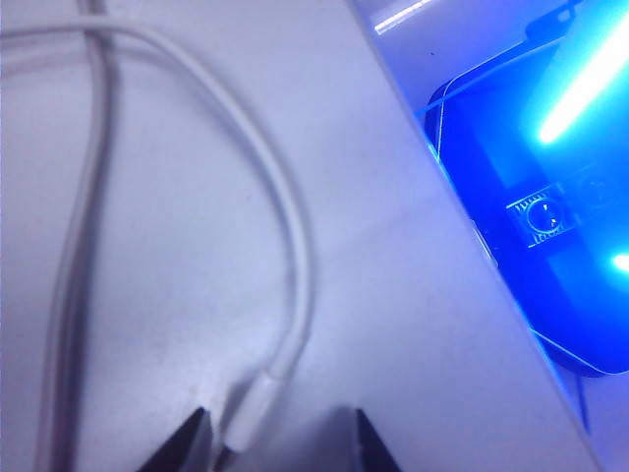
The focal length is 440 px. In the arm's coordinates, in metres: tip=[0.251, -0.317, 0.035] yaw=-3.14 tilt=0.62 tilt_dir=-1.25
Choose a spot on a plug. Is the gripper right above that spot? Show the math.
Plug: pixel (251, 411)
Where the gripper would land: (298, 396)
Error right in the image: about -0.010 m
Error up in the image: about -0.003 m
Image right, in the arm's axes = (cos(yaw), sin(yaw)) = (cos(-3.14), sin(-3.14)) = (-1.000, -0.002)
Image up, in the arm's axes = (-sin(yaw), cos(yaw)) = (0.002, -1.000)
Move = error right * image right + error up * image up = -0.010 * (-1.000, -0.002) + (-0.003) * (0.002, -1.000) = (0.010, 0.003) m
Target = tip + move = (0.251, -0.317) + (0.010, 0.003) = (0.261, -0.314) m
Distance to move = sqrt(0.010^2 + 0.003^2) = 0.010 m
Lined up (within 0.02 m)? 0.010 < 0.02, so yes
